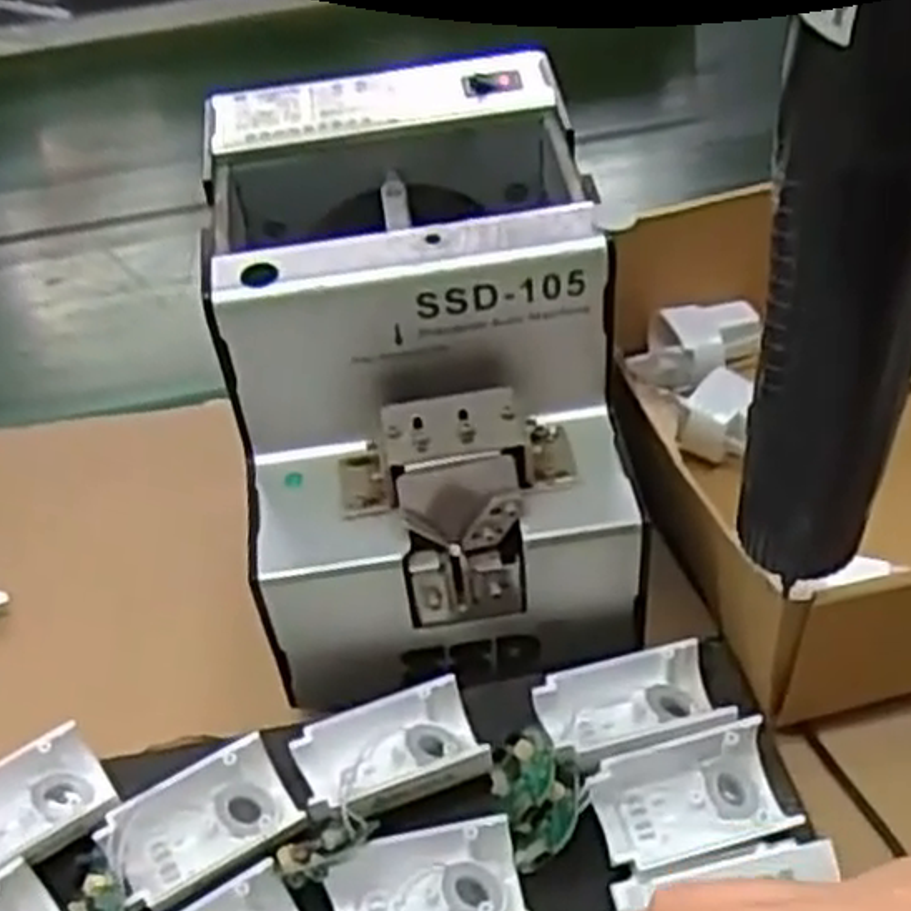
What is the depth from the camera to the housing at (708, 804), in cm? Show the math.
Edge pixels: (599, 825), (767, 776)
Physical size across the view ~ 5.4 cm
Apparent size = sqrt((767 - 599)**2 + (825 - 776)**2) = 175 px
Focal length ~ 1180 px
Depth = focal length * physical size / apparent size = 1180 * 5.4 / 175 = 36.4 cm
